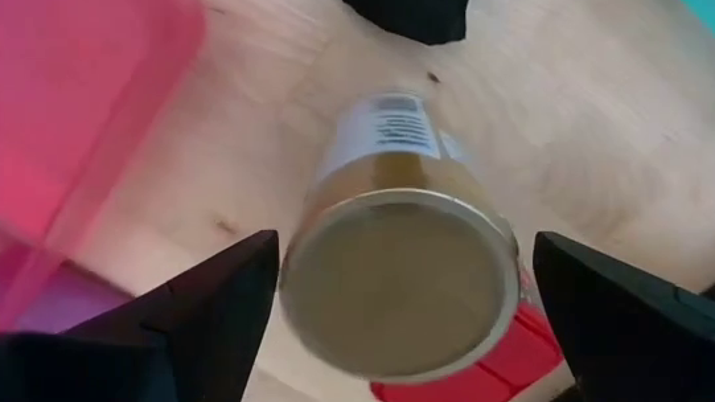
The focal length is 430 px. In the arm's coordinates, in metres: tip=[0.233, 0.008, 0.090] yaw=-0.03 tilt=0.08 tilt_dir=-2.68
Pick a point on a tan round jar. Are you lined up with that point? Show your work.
Tan round jar: pixel (395, 279)
Going straight down, the gripper lands at: (406, 245)
Offset right in the image ~ -0.002 m
Offset up in the image ~ -0.003 m
Image right, in the arm's axes = (cos(yaw), sin(yaw)) = (cos(-0.03), sin(-0.03)) = (1.000, -0.030)
Image up, in the arm's axes = (-sin(yaw), cos(yaw)) = (0.030, 1.000)
Move = offset right * image right + offset up * image up = -0.002 * (1.000, -0.030) + (-0.003) * (0.030, 1.000) = (-0.002, -0.003) m
Goal = tip + move = (0.233, 0.008) + (-0.002, -0.003) = (0.231, 0.005) m
Length of the move = sqrt((-0.002)**2 + (-0.003)**2) = 0.004 m
Lined up (within 0.02 m)? 0.004 < 0.02, so yes
